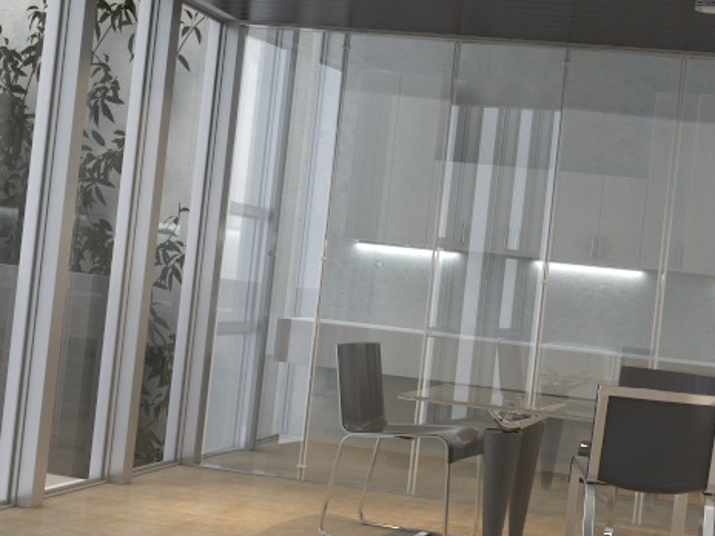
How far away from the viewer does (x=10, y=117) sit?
6349 mm

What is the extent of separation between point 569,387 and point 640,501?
2.49 ft

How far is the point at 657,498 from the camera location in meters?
7.58

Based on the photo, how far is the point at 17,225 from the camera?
21.3ft

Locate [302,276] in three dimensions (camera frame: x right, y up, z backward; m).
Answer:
(-0.32, -0.05, -8.21)

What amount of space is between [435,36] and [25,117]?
102 inches

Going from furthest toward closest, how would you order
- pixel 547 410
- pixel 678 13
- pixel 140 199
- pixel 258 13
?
pixel 258 13 → pixel 140 199 → pixel 678 13 → pixel 547 410

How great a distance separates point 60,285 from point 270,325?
1832mm

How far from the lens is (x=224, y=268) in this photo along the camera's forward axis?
841 centimetres

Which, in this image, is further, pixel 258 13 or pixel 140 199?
pixel 258 13

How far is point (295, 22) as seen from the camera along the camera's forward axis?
8169 mm

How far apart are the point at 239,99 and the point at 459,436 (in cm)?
288

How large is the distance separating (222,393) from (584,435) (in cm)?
221

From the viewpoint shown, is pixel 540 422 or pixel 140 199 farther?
pixel 140 199

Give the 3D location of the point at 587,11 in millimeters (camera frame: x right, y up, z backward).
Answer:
(1158, 1293, -6805)

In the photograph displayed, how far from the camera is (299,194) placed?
8240 mm

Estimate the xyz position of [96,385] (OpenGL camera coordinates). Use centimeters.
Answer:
(-136, -62, -737)

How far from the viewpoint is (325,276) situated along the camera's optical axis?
321 inches

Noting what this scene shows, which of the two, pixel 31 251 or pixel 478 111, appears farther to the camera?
pixel 478 111

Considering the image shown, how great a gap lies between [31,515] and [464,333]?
2669mm

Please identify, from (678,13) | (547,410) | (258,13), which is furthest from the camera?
(258,13)

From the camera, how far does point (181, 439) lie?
8394 millimetres

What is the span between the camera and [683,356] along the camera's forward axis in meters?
7.56
